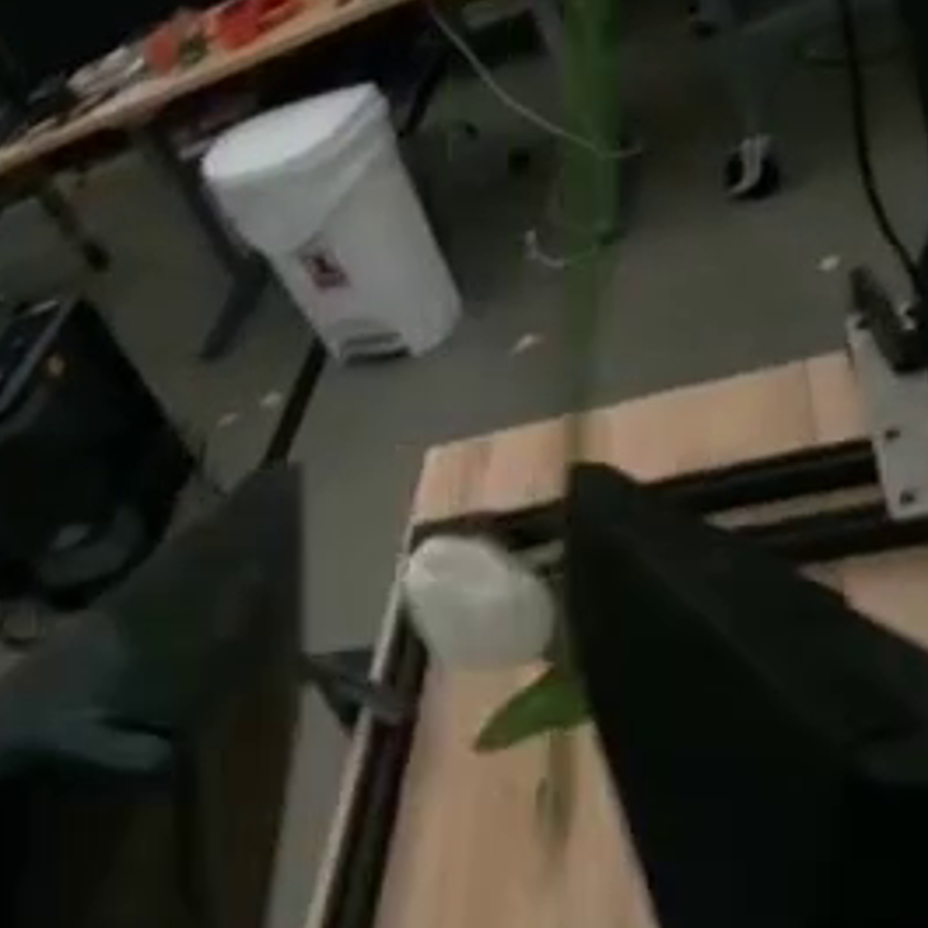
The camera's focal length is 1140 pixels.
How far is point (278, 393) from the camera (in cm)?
289.6
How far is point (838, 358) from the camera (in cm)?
74.7
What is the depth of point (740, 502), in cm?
67.3
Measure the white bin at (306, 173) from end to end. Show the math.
Actual size ≈ 63.1 cm
Opposite edges: (283, 110), (377, 355)
Size in pixels = √((377 - 283)² + (355 - 110)²) = 262 px
